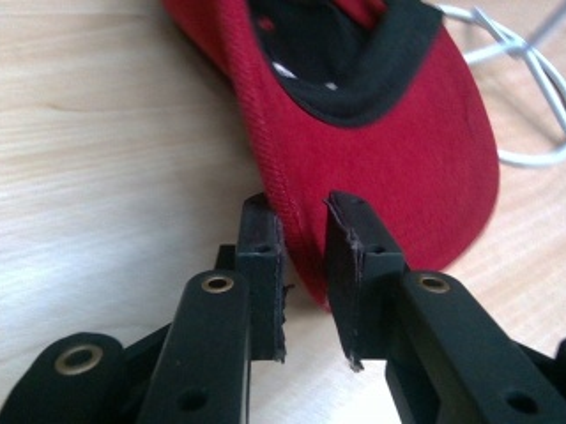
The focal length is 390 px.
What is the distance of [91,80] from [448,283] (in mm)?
170

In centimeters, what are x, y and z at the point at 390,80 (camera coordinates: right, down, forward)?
(5.8, -7.2, 21.3)

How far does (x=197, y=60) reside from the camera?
195 millimetres

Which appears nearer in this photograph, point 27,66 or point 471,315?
point 471,315

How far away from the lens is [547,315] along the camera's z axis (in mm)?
182

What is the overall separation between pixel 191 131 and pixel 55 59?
2.79 inches

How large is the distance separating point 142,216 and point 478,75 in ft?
0.767

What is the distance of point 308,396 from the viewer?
13.4cm

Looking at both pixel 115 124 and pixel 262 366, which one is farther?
pixel 115 124

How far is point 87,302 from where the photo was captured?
5.06 inches

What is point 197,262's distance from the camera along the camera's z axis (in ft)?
0.479

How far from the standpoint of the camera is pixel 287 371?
0.447 ft

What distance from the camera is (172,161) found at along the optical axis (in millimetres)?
163

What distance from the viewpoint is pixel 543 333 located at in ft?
0.579

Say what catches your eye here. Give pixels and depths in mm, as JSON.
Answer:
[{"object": "red brim", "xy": [395, 140], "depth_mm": 201}]

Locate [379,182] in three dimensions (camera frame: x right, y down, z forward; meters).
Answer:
(0.046, -0.014, 0.185)

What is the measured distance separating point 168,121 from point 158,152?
18 millimetres

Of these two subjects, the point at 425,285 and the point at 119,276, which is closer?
the point at 425,285
